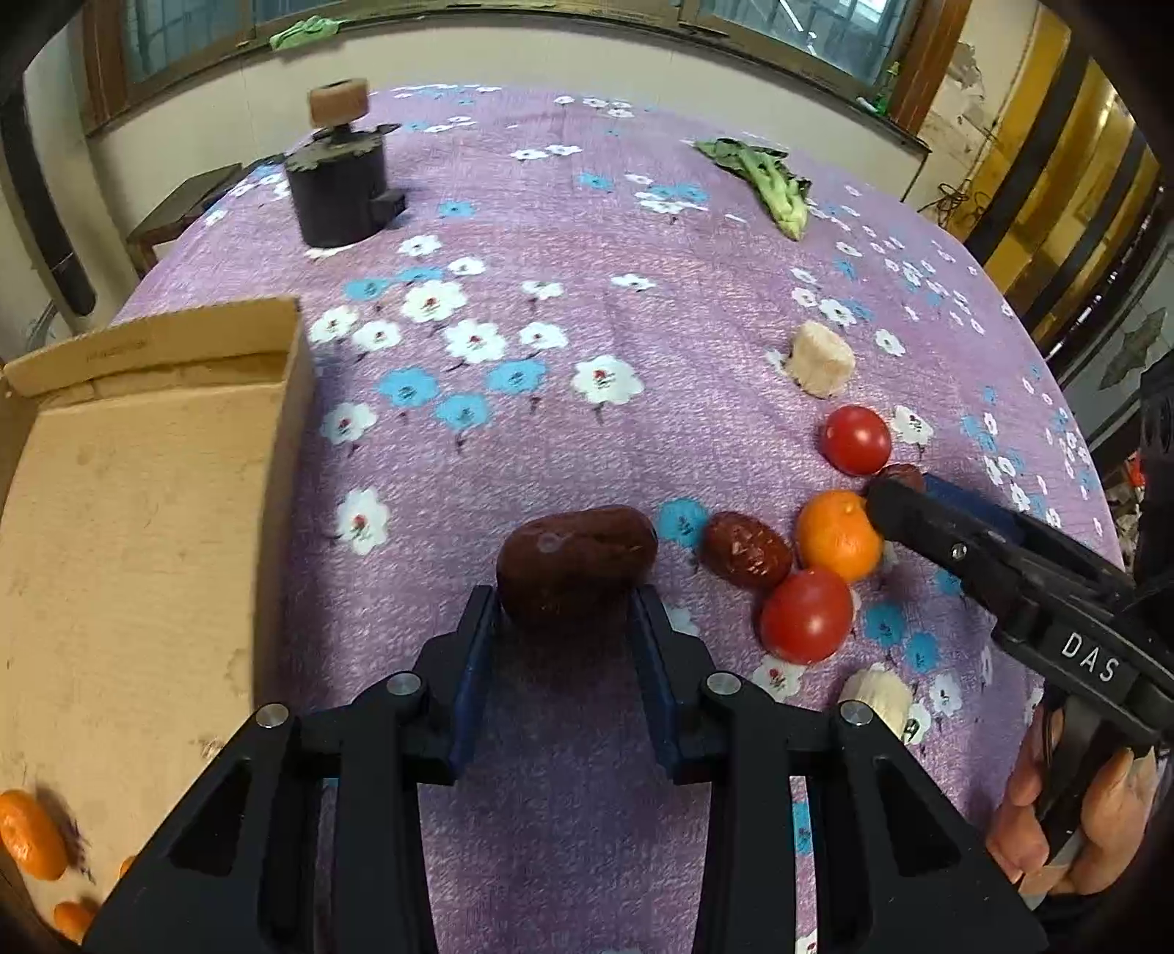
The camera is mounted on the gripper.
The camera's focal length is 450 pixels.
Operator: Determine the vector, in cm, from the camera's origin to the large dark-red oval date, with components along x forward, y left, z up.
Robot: (11.0, -0.3, -2.0)
